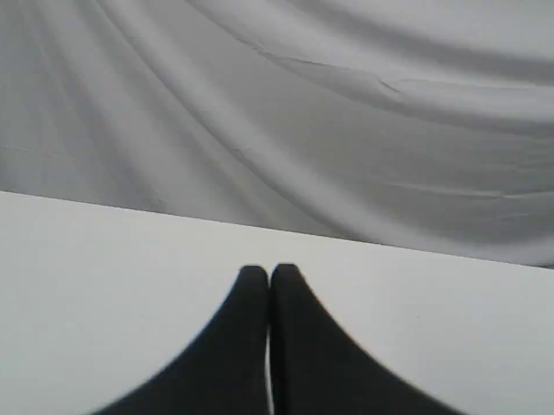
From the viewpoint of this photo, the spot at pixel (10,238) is 605 millimetres away.
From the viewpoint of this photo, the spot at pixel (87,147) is 1279 millimetres away.
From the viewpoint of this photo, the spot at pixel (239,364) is 75 millimetres away.
